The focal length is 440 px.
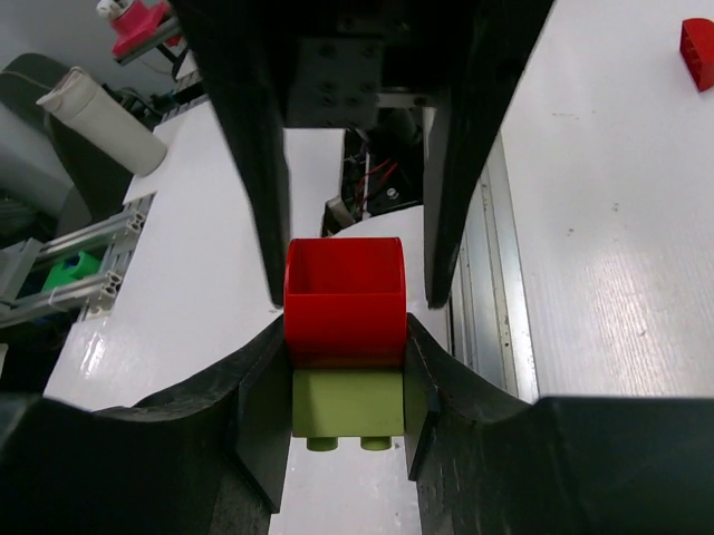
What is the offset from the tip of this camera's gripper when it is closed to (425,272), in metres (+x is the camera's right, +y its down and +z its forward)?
(0.028, -0.016, 0.015)

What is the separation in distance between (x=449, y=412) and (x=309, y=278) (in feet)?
0.25

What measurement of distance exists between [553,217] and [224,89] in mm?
339

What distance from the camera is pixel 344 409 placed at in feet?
0.40

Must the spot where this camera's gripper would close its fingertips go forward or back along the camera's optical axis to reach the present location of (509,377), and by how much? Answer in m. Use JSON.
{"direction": "forward", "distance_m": 0.197}

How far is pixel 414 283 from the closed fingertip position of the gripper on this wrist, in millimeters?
277

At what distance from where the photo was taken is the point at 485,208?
0.43 meters

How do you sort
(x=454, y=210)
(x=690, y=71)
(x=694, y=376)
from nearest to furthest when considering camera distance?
(x=454, y=210)
(x=694, y=376)
(x=690, y=71)

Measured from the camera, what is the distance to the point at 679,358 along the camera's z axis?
294 millimetres

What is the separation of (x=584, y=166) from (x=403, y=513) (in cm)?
33.5

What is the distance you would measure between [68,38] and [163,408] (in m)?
3.02

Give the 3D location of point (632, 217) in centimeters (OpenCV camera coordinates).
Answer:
(21.8, -3.8, 35.7)

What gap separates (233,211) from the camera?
62.7 cm

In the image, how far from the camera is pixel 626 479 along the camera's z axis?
30mm

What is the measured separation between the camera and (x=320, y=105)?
17.1 cm

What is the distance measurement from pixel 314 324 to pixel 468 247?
0.33 m

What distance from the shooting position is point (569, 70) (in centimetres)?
46.7

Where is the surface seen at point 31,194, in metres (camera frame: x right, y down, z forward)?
(-1.990, -0.416, 2.570)

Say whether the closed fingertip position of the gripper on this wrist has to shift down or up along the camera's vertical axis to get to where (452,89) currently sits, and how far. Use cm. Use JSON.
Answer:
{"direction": "up", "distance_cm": 7.2}

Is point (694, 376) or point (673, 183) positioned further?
point (673, 183)

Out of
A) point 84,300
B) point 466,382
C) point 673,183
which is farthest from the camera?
point 84,300

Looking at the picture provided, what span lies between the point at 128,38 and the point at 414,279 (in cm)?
125.6

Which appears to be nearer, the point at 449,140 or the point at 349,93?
the point at 449,140

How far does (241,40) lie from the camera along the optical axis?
115mm

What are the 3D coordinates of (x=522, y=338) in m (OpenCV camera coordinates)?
(0.126, 0.060, 0.353)

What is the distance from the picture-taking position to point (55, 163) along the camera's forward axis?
255.3cm

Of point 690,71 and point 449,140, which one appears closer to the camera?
point 449,140
